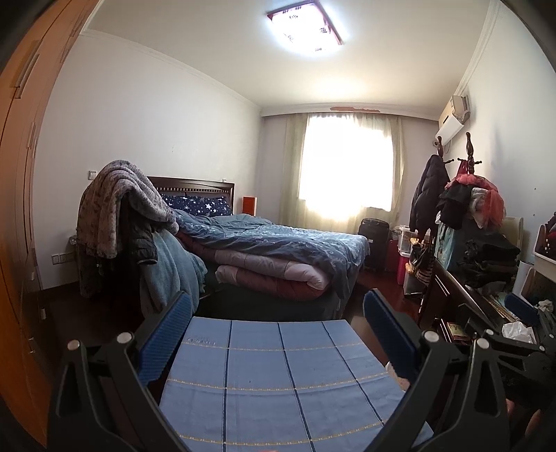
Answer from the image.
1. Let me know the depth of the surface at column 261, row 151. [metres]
3.87 metres
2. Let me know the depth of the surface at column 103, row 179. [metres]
0.58 metres
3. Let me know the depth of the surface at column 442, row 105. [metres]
2.01 metres
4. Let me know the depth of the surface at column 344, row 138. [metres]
3.18 metres
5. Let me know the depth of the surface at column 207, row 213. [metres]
2.40 metres
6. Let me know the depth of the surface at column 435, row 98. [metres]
1.95 metres
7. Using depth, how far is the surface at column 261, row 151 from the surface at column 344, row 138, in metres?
1.57 metres
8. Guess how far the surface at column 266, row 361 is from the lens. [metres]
0.52 metres
